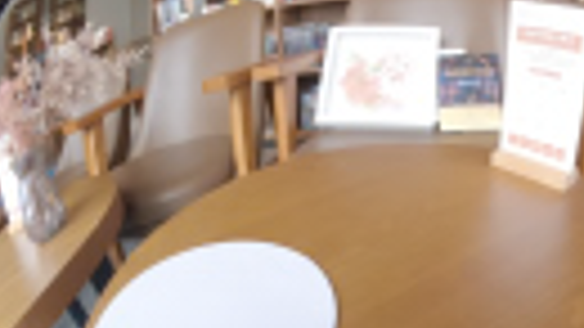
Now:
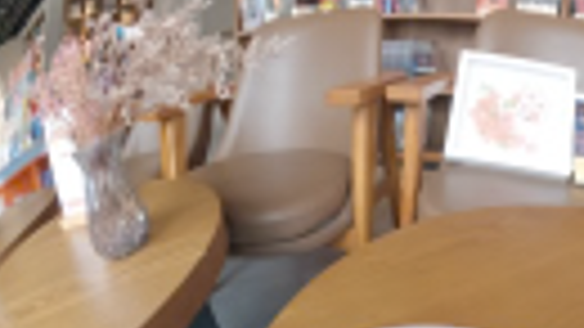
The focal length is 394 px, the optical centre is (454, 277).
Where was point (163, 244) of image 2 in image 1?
[74, 224]
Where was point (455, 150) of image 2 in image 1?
[326, 117]
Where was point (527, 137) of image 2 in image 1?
[393, 95]
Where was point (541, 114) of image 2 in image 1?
[406, 73]
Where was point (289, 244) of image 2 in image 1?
hidden
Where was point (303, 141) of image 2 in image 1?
[202, 129]
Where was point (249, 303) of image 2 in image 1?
hidden
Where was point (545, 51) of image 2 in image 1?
[412, 15]
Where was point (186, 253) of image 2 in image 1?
[87, 227]
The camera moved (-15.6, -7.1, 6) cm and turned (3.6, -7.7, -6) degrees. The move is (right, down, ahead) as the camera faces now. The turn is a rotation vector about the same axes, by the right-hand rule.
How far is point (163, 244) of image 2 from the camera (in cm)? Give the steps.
Match in image 1: (74, 224)
Lens distortion: too large to triangulate
Estimated depth ≈ 38.8 cm
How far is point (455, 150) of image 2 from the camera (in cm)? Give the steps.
Match in image 1: (326, 117)
Lens distortion: too large to triangulate
Estimated depth ≈ 88.5 cm
